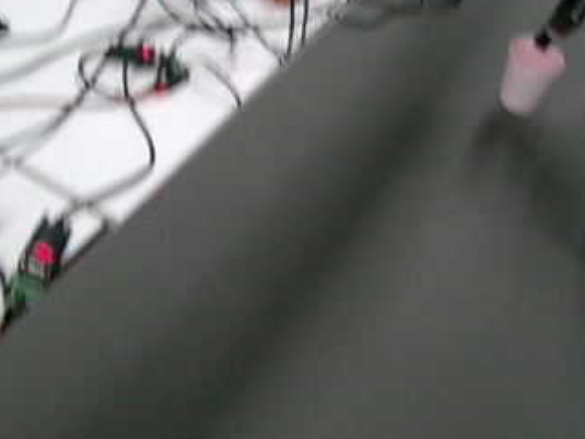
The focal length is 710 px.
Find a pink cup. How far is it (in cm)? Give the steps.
Location: (532, 66)
Opposite edges: (505, 69), (551, 85)
Apparent span = sqrt((551 - 505)^2 + (85 - 69)^2) = 49 px
Physical span: about 6.9 cm
Depth = focal length * physical span / apparent span = 710 * 6.9 / 49 = 100.0 cm
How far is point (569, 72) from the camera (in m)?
1.174
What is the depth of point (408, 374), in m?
0.713
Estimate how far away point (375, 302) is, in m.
0.755
